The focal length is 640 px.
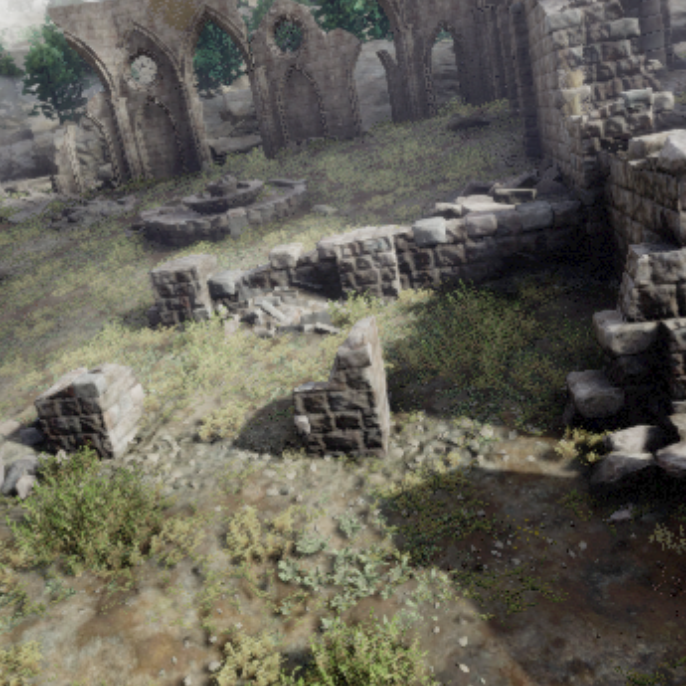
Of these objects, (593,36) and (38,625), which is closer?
(38,625)

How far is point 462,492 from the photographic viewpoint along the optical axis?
9.17 metres

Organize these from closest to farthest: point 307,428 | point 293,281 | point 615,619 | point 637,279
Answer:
point 615,619 → point 637,279 → point 307,428 → point 293,281

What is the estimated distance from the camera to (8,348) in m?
16.6

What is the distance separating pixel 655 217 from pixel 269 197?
639 inches

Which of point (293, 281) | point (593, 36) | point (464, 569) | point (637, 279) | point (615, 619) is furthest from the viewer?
point (593, 36)

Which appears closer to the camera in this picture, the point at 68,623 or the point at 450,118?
the point at 68,623

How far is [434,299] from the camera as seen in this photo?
46.4 ft

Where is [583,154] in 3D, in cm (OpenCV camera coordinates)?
(475, -382, 1273)

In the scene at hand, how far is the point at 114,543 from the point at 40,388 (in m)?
6.93

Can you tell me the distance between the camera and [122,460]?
10.9 m

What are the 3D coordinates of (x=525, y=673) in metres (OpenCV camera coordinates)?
(1.80, 3.26, 6.90)

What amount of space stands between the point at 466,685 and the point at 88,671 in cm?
400

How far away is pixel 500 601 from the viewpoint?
303 inches

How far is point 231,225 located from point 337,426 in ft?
41.2

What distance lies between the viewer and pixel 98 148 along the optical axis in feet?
160

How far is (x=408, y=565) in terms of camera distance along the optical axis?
8396 mm

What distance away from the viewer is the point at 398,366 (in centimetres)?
1207

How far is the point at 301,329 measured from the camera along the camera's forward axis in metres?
13.9

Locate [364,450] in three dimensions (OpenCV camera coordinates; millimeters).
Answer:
(298, 1607, 10110)

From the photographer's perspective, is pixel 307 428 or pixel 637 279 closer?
pixel 637 279

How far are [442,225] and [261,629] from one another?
29.8ft

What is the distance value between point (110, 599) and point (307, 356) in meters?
6.32
